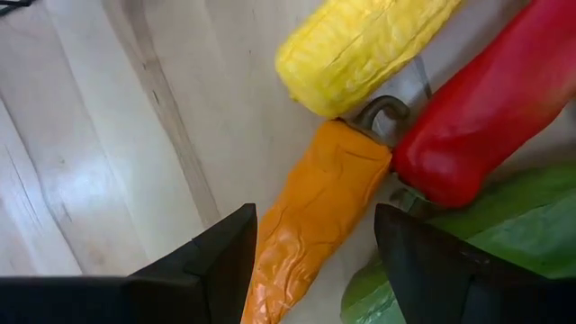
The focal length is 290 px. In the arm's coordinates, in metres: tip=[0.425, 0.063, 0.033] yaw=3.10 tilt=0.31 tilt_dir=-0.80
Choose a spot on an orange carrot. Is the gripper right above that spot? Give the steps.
Orange carrot: at (310, 211)
Going straight down, the gripper lands at: (320, 208)
Error right in the picture ≈ -0.004 m
Error up in the picture ≈ -0.001 m
Picture right, in the arm's axes = (cos(yaw), sin(yaw)) = (cos(3.10), sin(3.10)) = (-0.999, 0.042)
Picture up, in the arm's axes = (-sin(yaw), cos(yaw)) = (-0.042, -0.999)
Move = error right × picture right + error up × picture up = -0.004 × (-0.999, 0.042) + (-0.001) × (-0.042, -0.999) = (0.004, 0.001) m
New position = tip + move = (0.425, 0.063) + (0.004, 0.001) = (0.429, 0.064) m
Length of the move = √(0.004² + 0.001²) = 0.004 m
Lined up (within 0.02 m)? 0.004 < 0.02, so yes
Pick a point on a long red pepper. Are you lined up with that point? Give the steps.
Long red pepper: at (487, 103)
Going straight down, the gripper lands at: (320, 208)
Error right in the picture ≈ 0.056 m
Error up in the picture ≈ 0.041 m
Picture right, in the arm's axes = (cos(yaw), sin(yaw)) = (cos(3.10), sin(3.10)) = (-0.999, 0.042)
Picture up, in the arm's axes = (-sin(yaw), cos(yaw)) = (-0.042, -0.999)
Move = error right × picture right + error up × picture up = 0.056 × (-0.999, 0.042) + 0.041 × (-0.042, -0.999) = (-0.058, -0.039) m
New position = tip + move = (0.425, 0.063) + (-0.058, -0.039) = (0.367, 0.024) m
Length of the move = √((-0.058)² + (-0.039)²) = 0.070 m
Lined up (within 0.02 m)? 0.070 ≥ 0.02, so no
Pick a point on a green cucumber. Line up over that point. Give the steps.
Green cucumber: at (526, 232)
Going straight down, the gripper lands at: (320, 208)
Error right in the picture ≈ 0.073 m
Error up in the picture ≈ -0.004 m
Picture right, in the arm's axes = (cos(yaw), sin(yaw)) = (cos(3.10), sin(3.10)) = (-0.999, 0.042)
Picture up, in the arm's axes = (-sin(yaw), cos(yaw)) = (-0.042, -0.999)
Move = error right × picture right + error up × picture up = 0.073 × (-0.999, 0.042) + (-0.004) × (-0.042, -0.999) = (-0.073, 0.007) m
New position = tip + move = (0.425, 0.063) + (-0.073, 0.007) = (0.352, 0.070) m
Length of the move = √((-0.073)² + 0.007²) = 0.073 m
Lined up to begin with (within 0.02 m)? 0.073 ≥ 0.02, so no
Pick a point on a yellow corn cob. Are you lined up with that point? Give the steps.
Yellow corn cob: at (361, 45)
Going straight down, the gripper lands at: (320, 208)
Error right in the picture ≈ 0.014 m
Error up in the picture ≈ 0.061 m
Picture right, in the arm's axes = (cos(yaw), sin(yaw)) = (cos(3.10), sin(3.10)) = (-0.999, 0.042)
Picture up, in the arm's axes = (-sin(yaw), cos(yaw)) = (-0.042, -0.999)
Move = error right × picture right + error up × picture up = 0.014 × (-0.999, 0.042) + 0.061 × (-0.042, -0.999) = (-0.017, -0.060) m
New position = tip + move = (0.425, 0.063) + (-0.017, -0.060) = (0.408, 0.003) m
Length of the move = √((-0.017)² + (-0.060)²) = 0.062 m
Lined up (within 0.02 m)? 0.062 ≥ 0.02, so no
